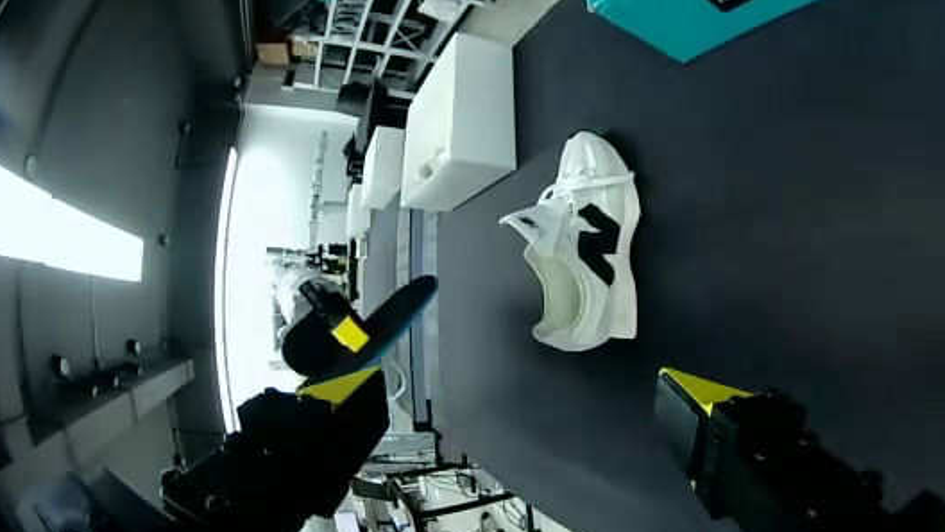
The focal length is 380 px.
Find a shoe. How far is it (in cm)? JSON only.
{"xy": [577, 231], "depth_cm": 43.7}
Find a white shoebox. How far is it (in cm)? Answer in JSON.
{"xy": [462, 115], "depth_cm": 68.0}
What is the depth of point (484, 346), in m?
0.808
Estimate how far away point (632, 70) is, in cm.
47.4
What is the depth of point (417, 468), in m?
2.113
